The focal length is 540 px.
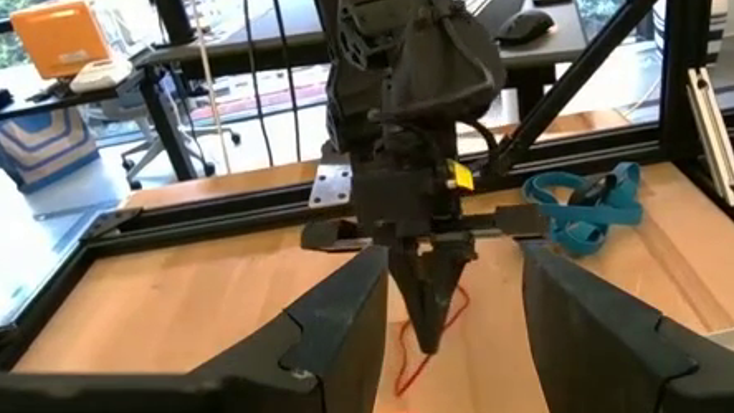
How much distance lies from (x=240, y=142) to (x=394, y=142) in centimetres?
285.2

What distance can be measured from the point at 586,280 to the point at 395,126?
0.261m

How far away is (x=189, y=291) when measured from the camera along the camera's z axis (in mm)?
588

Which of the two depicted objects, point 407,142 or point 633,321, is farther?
point 407,142

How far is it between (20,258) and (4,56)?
134.4 centimetres

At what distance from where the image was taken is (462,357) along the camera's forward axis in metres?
0.431

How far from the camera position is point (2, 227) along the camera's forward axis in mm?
2897

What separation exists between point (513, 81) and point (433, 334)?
56.5 cm

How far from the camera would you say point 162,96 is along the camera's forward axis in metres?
2.218

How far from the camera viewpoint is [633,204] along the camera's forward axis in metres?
0.515

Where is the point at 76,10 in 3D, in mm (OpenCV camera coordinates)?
(-990, -673, 1872)

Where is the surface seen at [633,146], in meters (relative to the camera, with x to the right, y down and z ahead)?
(0.320, -0.072, 0.612)

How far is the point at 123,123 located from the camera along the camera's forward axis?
10.978 ft

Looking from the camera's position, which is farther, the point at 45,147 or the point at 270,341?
the point at 45,147

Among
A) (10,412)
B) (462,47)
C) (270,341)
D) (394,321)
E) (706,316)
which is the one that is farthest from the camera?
(394,321)

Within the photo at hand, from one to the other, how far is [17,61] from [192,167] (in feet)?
5.207

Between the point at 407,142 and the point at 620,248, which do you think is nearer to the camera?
the point at 407,142

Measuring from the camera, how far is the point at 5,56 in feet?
10.436

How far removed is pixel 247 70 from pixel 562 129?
0.546m

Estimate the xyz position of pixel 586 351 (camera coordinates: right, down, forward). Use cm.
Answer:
(3.1, 2.1, 7.5)

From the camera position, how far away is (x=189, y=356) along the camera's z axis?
0.504 m

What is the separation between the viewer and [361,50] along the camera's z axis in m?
0.401

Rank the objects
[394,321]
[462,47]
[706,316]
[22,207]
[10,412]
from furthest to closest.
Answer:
[22,207] > [394,321] > [706,316] > [462,47] > [10,412]
